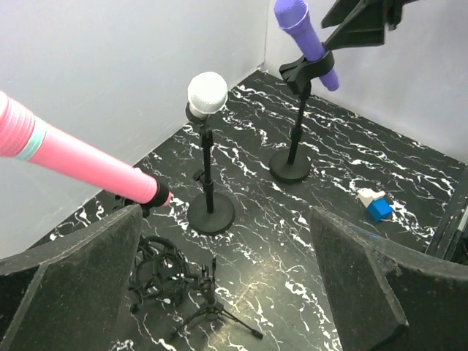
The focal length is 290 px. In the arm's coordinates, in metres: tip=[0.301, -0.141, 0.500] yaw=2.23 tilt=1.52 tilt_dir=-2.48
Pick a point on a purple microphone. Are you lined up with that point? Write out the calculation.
Purple microphone: at (291, 12)
Going straight down, the gripper lands at: (233, 341)
Gap right in the picture ≈ 0.093 m
Gap up in the picture ≈ 0.375 m
Picture right, in the arm's axes = (cos(yaw), sin(yaw)) = (cos(2.23), sin(2.23)) = (-0.612, 0.790)
Picture up, in the arm's axes = (-sin(yaw), cos(yaw)) = (-0.790, -0.612)
Move = gap right × picture right + gap up × picture up = 0.093 × (-0.612, 0.790) + 0.375 × (-0.790, -0.612) = (-0.353, -0.156) m
Goal = tip + move = (0.301, -0.141) + (-0.353, -0.156) = (-0.052, -0.297) m
Distance to move = √((-0.353)² + (-0.156)²) = 0.386 m
Lined up (within 0.02 m)? 0.386 ≥ 0.02, so no
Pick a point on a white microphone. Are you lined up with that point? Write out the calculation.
White microphone: at (207, 91)
Going straight down, the gripper lands at: (233, 341)
Gap right in the picture ≈ -0.025 m
Gap up in the picture ≈ 0.204 m
Picture right, in the arm's axes = (cos(yaw), sin(yaw)) = (cos(2.23), sin(2.23)) = (-0.612, 0.790)
Picture up, in the arm's axes = (-sin(yaw), cos(yaw)) = (-0.790, -0.612)
Move = gap right × picture right + gap up × picture up = -0.025 × (-0.612, 0.790) + 0.204 × (-0.790, -0.612) = (-0.146, -0.145) m
Goal = tip + move = (0.301, -0.141) + (-0.146, -0.145) = (0.155, -0.286) m
Distance to move = √((-0.146)² + (-0.145)²) = 0.206 m
Lined up (within 0.02 m)? 0.206 ≥ 0.02, so no
